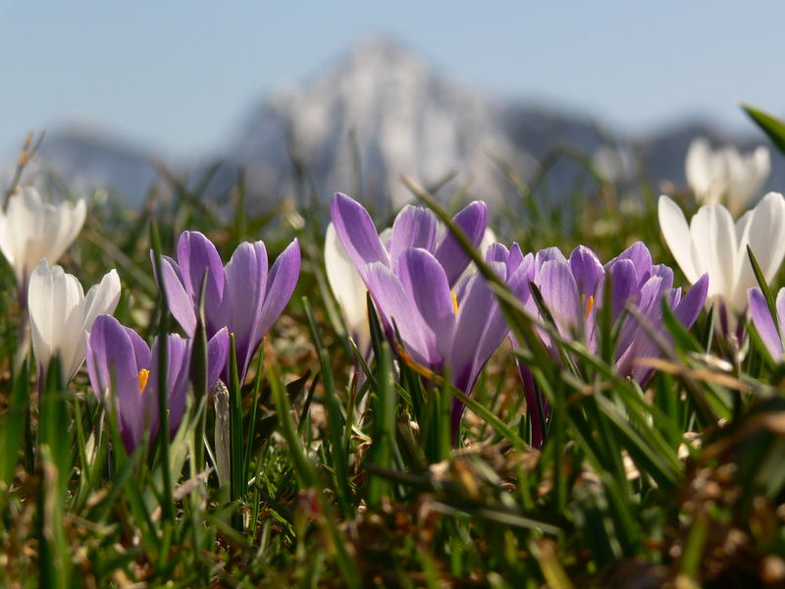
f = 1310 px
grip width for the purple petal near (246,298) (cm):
1.5
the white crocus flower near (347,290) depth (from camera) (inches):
13.6
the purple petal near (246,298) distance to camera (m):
0.315
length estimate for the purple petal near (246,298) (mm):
33
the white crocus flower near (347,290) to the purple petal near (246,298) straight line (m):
0.038
